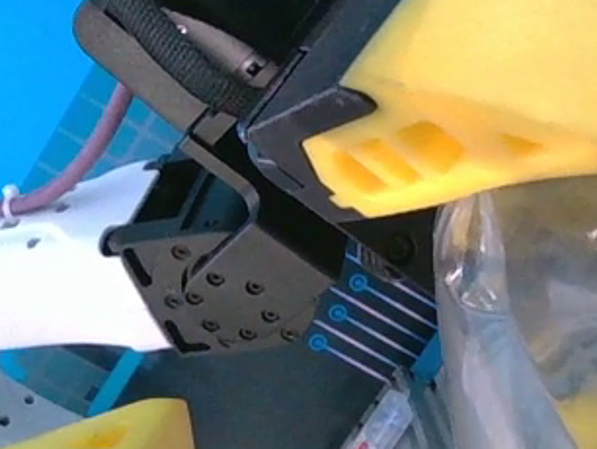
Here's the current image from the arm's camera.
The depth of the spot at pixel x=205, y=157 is 0.245 meters.
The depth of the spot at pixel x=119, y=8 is 0.213 meters.
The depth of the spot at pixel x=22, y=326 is 0.320 meters.
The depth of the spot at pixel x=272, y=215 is 0.246 meters.
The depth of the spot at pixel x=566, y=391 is 0.076 meters.
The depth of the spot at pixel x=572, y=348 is 0.079 meters.
